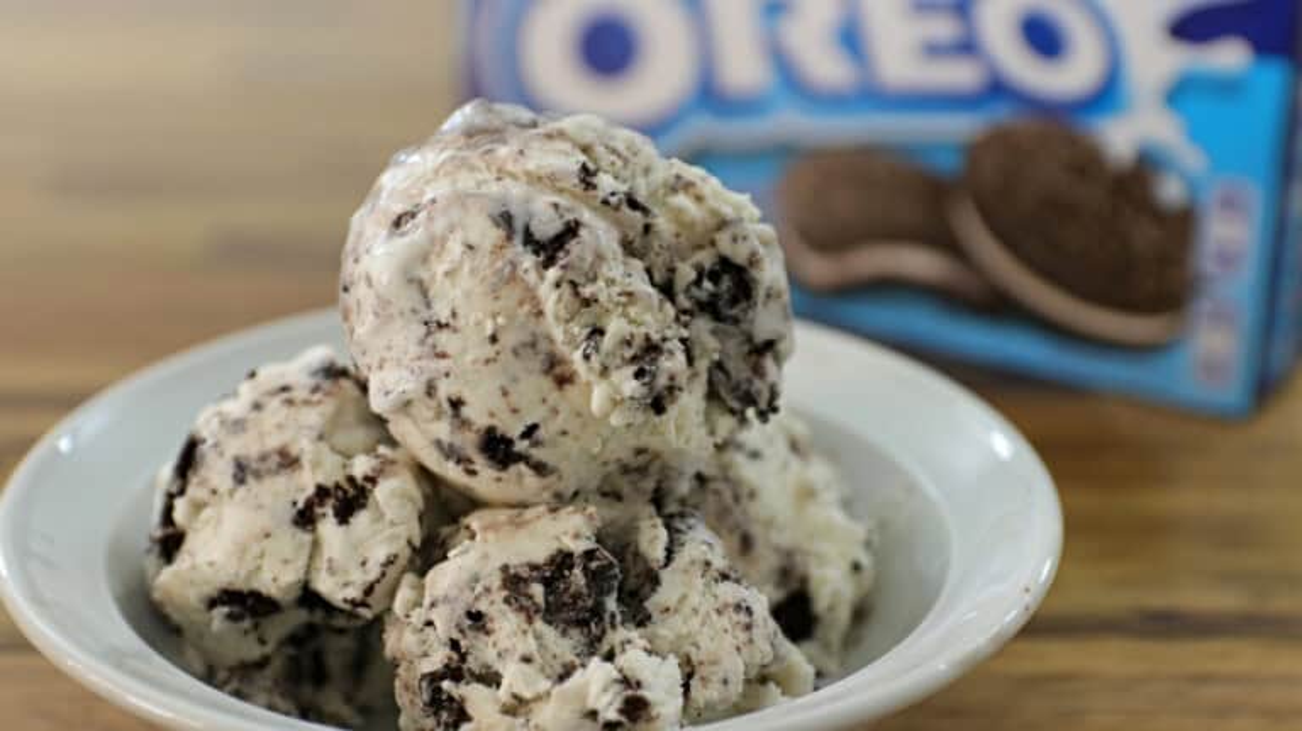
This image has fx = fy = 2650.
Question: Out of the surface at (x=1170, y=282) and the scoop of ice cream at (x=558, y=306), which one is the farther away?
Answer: the surface at (x=1170, y=282)

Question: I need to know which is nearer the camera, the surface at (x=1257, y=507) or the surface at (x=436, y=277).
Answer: the surface at (x=436, y=277)

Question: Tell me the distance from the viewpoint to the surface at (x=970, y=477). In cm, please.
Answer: 37.0 cm

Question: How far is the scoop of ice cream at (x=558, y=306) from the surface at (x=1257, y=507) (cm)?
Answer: 15.9 cm

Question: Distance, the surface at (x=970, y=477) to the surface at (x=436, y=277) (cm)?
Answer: 8.5 cm

